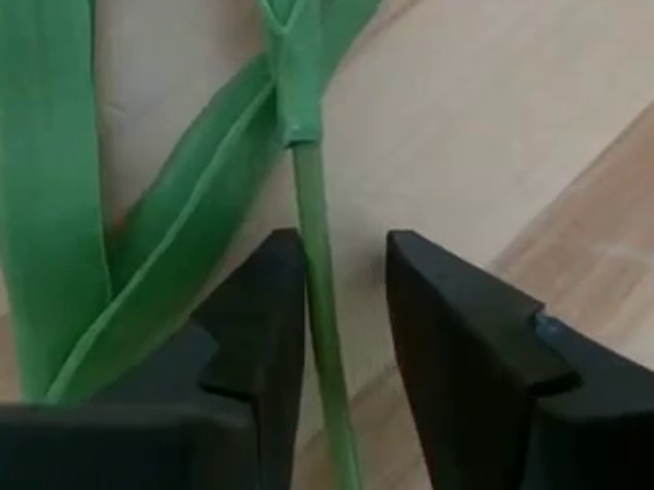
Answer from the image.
Operator: Guess how far the green leaf seen at 33,9 is from the lens. No need to be exact.
Robot: Approximately 9 cm.
Operator: Relative to my fingertips, how far to the side is the green leaf seen at 33,9? No need to be exact.
Robot: Left: 4 cm.
Operator: Which way in the onboard image, up or down, gets the tool pointing at the stem seen at 309,178?
Robot: Up.
Operator: Quick one: in the hand's frame, is the green leaf seen at 33,9 up or down from the tool line, and how far? No need to be exact.
Robot: Up: 4 cm.
